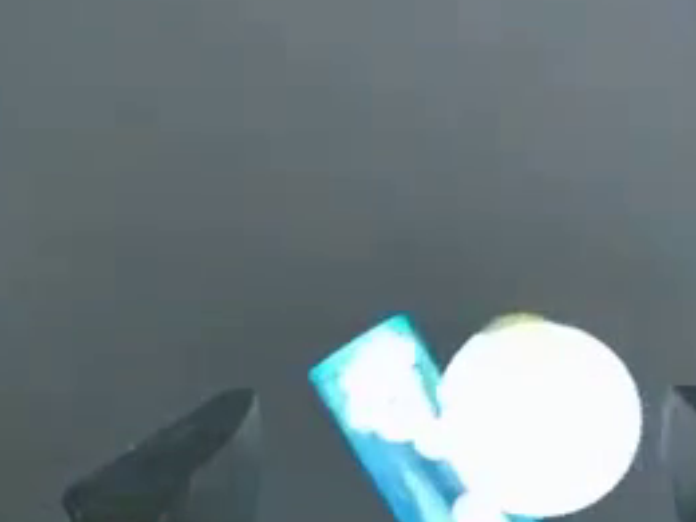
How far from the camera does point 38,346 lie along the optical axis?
0.20 meters

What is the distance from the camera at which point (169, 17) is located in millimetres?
189

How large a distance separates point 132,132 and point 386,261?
0.205ft

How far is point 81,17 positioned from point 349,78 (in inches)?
2.42

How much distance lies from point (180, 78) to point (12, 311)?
65 millimetres

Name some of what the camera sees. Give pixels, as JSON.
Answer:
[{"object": "teal bottle", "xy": [394, 445]}]

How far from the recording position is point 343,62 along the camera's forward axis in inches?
7.20

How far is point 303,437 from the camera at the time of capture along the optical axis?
0.610 feet

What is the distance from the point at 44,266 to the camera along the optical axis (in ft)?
0.64

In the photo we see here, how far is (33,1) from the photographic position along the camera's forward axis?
0.636 feet

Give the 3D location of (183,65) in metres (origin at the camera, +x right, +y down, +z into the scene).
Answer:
(-0.036, -0.042, 0.189)

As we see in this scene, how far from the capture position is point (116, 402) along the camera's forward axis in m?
0.19

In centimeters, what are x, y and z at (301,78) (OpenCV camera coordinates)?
(-1.0, -3.9, 18.5)

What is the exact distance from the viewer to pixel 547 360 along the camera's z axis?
0.381 feet

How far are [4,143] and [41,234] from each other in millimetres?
22
